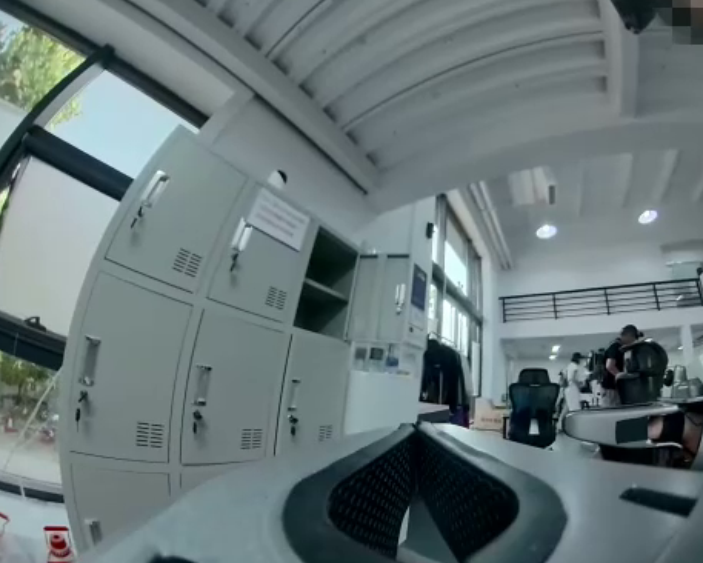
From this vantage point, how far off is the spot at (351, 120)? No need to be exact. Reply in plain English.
The camera sees the spot at (351, 120) at a depth of 159 cm.
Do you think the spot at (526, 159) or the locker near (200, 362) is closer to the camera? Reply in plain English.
Depth-wise, of the spot at (526, 159) and the locker near (200, 362), the nearer is the locker near (200, 362).
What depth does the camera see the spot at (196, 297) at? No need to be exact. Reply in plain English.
The distance between the camera and the spot at (196, 297) comes out to 61 cm.
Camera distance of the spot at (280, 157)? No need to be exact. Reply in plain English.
Along the camera's viewing axis, the spot at (280, 157) is 142 cm out.
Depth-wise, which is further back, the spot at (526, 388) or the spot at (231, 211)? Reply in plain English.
Depth comparison of the spot at (526, 388) and the spot at (231, 211): the farther is the spot at (526, 388).
